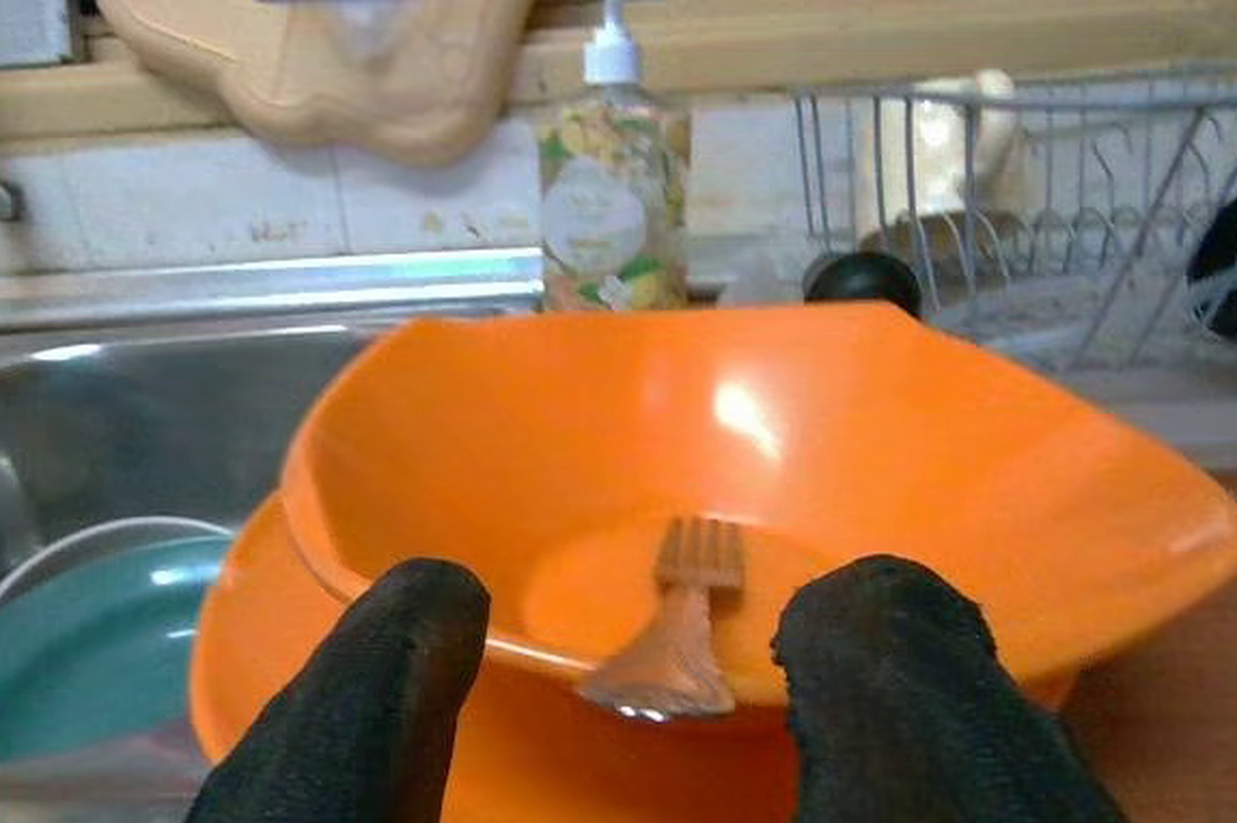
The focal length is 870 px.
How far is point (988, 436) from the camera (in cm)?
22.1
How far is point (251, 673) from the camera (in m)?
0.203
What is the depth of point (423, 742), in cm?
7.5
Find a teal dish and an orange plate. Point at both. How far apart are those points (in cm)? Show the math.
Teal dish: at (80, 662), depth ~ 42.2 cm
Orange plate: at (516, 447), depth ~ 26.0 cm
Difference across the image ~ 24.0 cm
Depth difference = 42.2 - 26.0 = 16.2 cm
Total distance = sqrt(difference across the image**2 + depth difference**2) = sqrt(24.0**2 + 16.2**2) = 29.0 cm
